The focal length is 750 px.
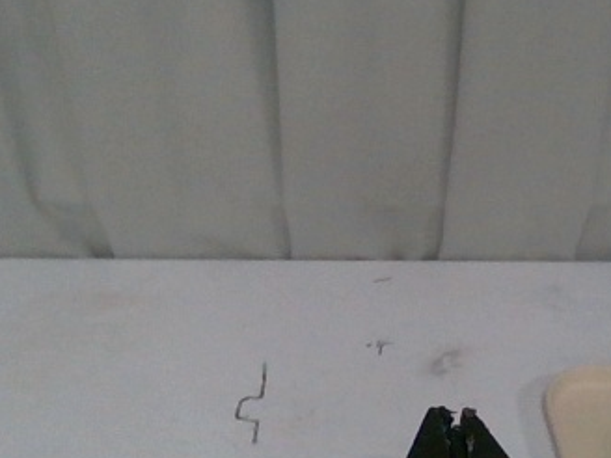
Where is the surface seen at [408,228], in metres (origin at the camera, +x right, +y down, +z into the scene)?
(0.079, 0.000, 0.560)

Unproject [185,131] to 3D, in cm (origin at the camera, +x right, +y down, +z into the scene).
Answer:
(-8.1, -6.6, 51.9)

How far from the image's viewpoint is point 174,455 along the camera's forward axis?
425mm

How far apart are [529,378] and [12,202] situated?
396 millimetres

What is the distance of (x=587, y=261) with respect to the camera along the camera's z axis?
0.578 metres

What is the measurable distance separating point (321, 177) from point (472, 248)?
133mm

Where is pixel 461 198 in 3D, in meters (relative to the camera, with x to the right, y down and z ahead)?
(0.113, -0.022, 0.533)

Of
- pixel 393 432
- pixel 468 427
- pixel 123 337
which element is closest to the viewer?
pixel 468 427

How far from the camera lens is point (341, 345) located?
502 millimetres

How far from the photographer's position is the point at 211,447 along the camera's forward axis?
0.429m

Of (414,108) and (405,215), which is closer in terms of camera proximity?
(414,108)

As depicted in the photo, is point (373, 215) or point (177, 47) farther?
point (373, 215)

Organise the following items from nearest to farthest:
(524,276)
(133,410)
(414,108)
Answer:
1. (133,410)
2. (414,108)
3. (524,276)

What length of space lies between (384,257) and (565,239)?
14.0cm

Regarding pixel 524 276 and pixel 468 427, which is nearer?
pixel 468 427

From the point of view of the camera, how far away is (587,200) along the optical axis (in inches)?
20.94

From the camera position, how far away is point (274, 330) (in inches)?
20.52

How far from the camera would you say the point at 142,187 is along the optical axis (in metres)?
0.553

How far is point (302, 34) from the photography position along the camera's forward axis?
46.7 cm

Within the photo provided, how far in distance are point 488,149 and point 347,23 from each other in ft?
0.428

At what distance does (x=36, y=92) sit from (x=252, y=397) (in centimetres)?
25.4

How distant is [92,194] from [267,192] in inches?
5.08

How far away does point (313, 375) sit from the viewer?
47.9cm
